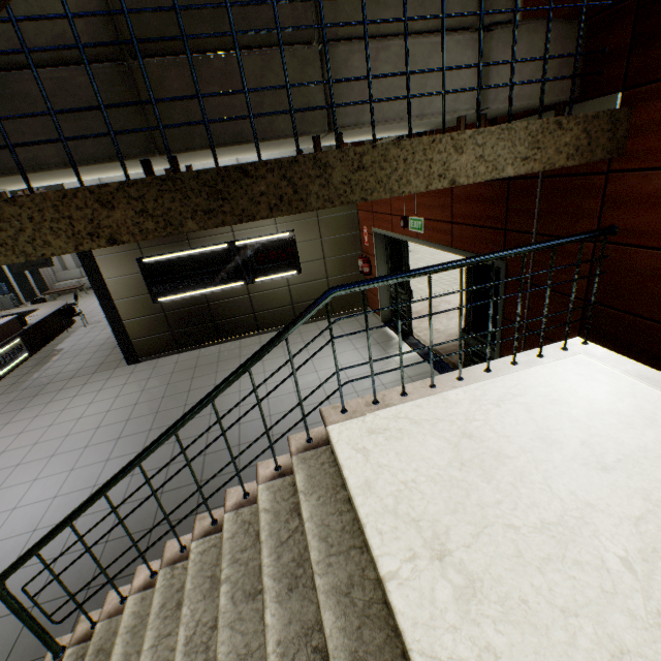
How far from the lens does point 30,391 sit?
7.54m

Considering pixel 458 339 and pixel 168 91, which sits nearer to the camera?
pixel 168 91

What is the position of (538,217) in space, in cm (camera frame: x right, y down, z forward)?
(195, -106, 309)

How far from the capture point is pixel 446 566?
4.75ft

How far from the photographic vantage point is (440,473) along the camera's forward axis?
6.19 feet

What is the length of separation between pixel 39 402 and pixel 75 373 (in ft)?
3.83

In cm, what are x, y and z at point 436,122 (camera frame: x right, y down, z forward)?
(79, -155, 246)

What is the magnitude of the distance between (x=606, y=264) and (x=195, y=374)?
697 cm

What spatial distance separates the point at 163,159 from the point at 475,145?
6.50 ft

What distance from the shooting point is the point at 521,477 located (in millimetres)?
1788

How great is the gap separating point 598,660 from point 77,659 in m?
3.44

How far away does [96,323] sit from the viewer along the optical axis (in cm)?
1165

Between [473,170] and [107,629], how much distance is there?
420cm

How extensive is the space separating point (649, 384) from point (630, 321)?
50cm

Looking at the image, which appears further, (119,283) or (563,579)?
(119,283)

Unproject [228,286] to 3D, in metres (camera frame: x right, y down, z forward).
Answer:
(-2.43, -1.05, 7.89)

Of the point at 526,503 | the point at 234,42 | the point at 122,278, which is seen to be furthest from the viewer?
the point at 122,278

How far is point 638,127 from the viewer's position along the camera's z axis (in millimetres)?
2182

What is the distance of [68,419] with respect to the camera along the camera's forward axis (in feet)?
20.5

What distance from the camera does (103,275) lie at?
723cm

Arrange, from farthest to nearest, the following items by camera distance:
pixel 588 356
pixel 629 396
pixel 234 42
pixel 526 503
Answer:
pixel 588 356
pixel 629 396
pixel 234 42
pixel 526 503

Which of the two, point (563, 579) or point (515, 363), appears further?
point (515, 363)

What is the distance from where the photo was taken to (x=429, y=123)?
2.45m
